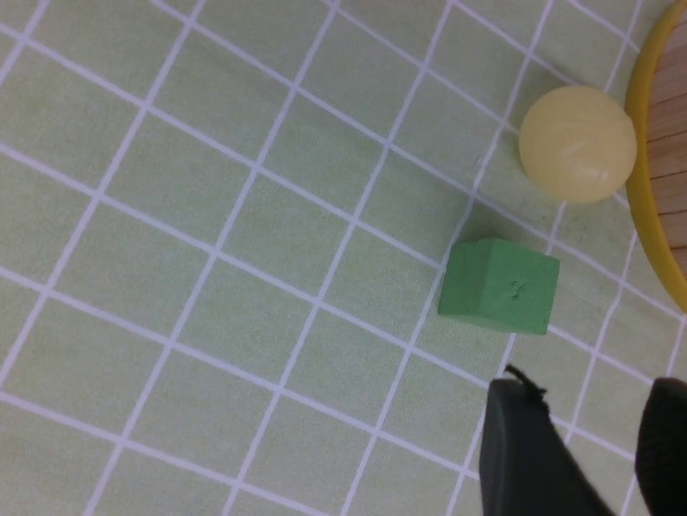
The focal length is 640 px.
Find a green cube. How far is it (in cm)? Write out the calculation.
Pixel: (502, 276)
Endpoints: (446, 274), (553, 296)
Span in pixels = sqrt((553 - 446)^2 + (296 - 274)^2) = 109 px
True span: about 4.7 cm
Distance = focal length * true span / span in pixels = 640 * 4.7 / 109 = 27.6 cm
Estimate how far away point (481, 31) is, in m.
0.314
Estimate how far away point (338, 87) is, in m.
0.283
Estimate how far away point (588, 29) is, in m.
0.340
